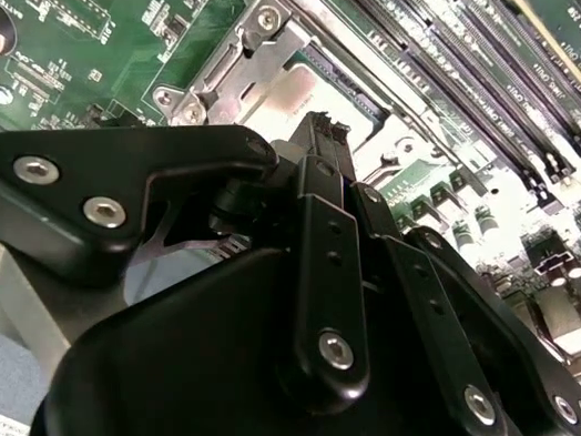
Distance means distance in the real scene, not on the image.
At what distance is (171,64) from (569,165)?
0.154 meters

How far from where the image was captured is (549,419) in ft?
0.281

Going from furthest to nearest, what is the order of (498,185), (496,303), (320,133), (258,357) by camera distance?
(498,185) → (320,133) → (496,303) → (258,357)

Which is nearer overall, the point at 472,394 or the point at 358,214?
the point at 472,394

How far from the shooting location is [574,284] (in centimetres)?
20.7

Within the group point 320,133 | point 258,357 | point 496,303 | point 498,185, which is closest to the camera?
point 258,357

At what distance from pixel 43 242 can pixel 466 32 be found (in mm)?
141

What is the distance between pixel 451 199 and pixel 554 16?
0.073 m

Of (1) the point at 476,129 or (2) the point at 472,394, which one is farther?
(1) the point at 476,129

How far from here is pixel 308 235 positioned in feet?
0.299

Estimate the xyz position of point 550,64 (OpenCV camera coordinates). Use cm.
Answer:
(8.9, -5.3, 15.1)

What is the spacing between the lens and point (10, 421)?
0.135 m

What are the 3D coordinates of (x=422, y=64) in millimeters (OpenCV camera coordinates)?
(46, -54, 155)

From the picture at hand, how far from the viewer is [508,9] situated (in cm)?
14.1

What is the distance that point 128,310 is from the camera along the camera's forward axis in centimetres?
6.8

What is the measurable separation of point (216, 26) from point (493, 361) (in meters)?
0.136

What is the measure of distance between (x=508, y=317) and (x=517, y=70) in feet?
0.297

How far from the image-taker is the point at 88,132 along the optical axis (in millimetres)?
88

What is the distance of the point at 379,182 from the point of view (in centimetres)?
18.2

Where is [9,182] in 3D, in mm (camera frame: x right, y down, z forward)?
(-44, -6, 68)

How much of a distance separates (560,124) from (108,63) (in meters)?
0.171

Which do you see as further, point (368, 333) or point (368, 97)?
point (368, 97)

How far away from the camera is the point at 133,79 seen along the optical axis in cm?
17.1
